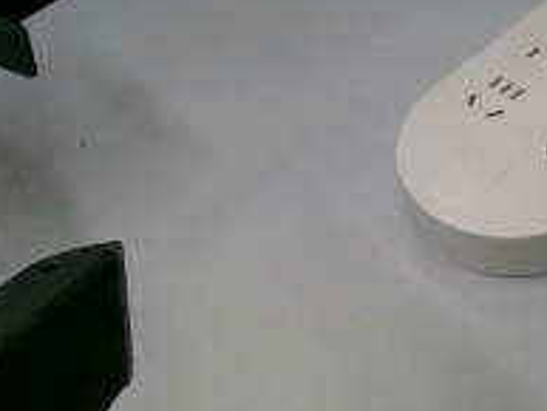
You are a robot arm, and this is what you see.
[request] What's the distance to pixel <310, 205> from the camera position? Tell me briefly.
[reply] 30.1 centimeters.
[request] What's the distance to pixel <219, 63> from the camera position? Tell me briefly.
[reply] 39.8 centimeters.
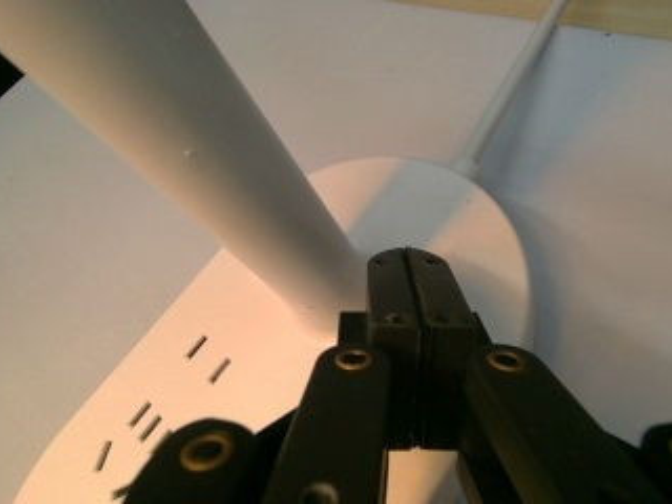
[request] What's the distance to pixel <143, 85> from the camera position? Tell me briefly.
[reply] 6.2 centimeters.
[request] What's the distance to pixel <502, 108> from the camera position? Tell me briefly.
[reply] 17.4 centimeters.
